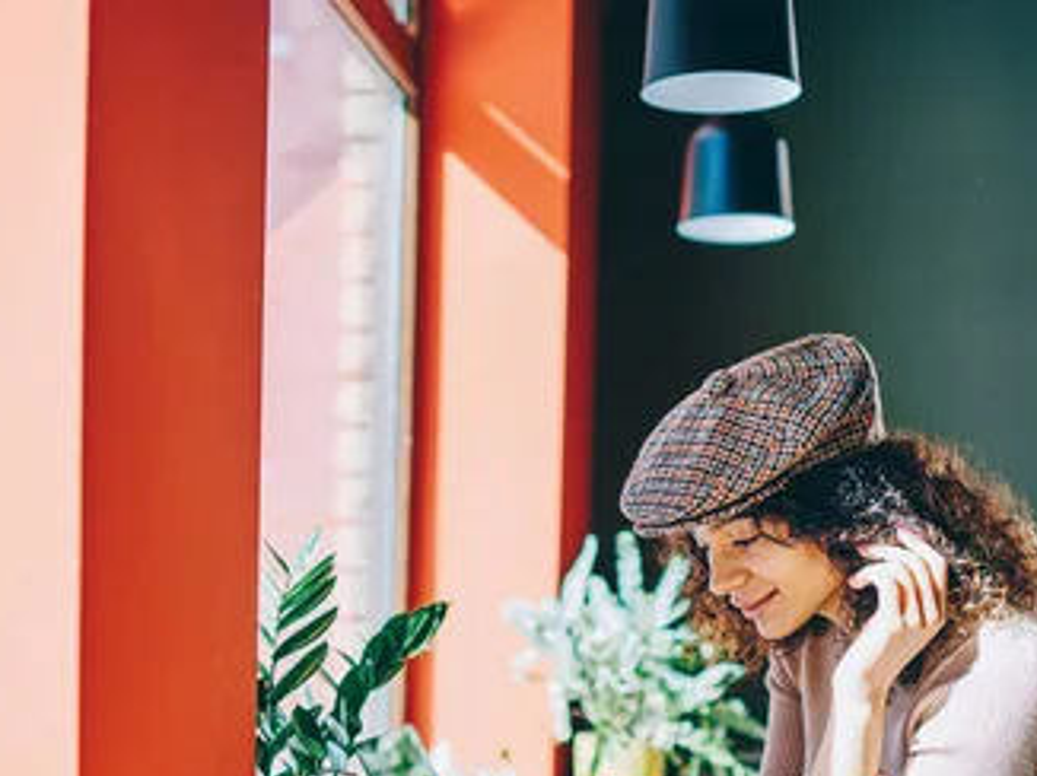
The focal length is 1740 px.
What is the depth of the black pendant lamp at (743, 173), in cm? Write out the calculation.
Edge pixels: (735, 116), (735, 247)
Actual size ≈ 27.5 cm
Size in pixels = 247 - 116 = 131 px
Distance from the camera = focal length · actual size / size in pixels = 1740 · 27.5 / 131 = 365.3 cm
